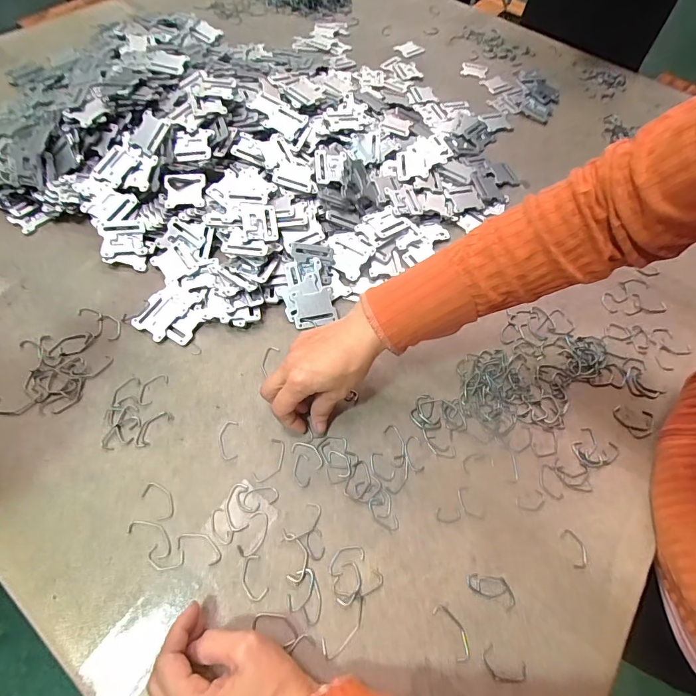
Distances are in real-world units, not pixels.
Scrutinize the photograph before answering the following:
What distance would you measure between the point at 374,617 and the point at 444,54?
0.945m

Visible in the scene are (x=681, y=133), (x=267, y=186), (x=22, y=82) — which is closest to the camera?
(x=681, y=133)

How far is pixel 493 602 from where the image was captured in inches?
12.89

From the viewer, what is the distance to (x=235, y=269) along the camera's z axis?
446 millimetres

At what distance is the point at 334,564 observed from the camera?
0.336 meters

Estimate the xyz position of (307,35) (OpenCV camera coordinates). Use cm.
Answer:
(-8.0, -62.2, 78.2)

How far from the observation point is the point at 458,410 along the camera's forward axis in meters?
0.413

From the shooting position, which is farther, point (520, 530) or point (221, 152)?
point (221, 152)

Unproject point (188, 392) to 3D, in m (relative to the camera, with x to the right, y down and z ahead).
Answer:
(-0.165, 0.046, 0.407)

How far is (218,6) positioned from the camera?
0.800 m

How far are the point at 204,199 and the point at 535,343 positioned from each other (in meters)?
0.434

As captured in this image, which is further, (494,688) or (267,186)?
(267,186)

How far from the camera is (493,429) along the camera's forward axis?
0.405 metres

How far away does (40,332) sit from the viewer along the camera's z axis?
1.407 feet

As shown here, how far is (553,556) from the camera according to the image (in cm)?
35.1

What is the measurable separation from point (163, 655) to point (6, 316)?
0.392 metres

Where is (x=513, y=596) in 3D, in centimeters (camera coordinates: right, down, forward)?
(13.9, 20.8, 33.0)

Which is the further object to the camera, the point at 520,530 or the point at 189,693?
the point at 520,530

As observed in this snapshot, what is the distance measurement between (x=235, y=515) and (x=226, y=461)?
4.9 centimetres

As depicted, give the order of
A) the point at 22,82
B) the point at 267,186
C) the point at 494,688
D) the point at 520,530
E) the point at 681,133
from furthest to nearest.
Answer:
the point at 22,82, the point at 267,186, the point at 520,530, the point at 494,688, the point at 681,133

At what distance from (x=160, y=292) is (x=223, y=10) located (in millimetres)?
711

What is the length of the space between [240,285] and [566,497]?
1.302 feet

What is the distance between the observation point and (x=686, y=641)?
0.352 m
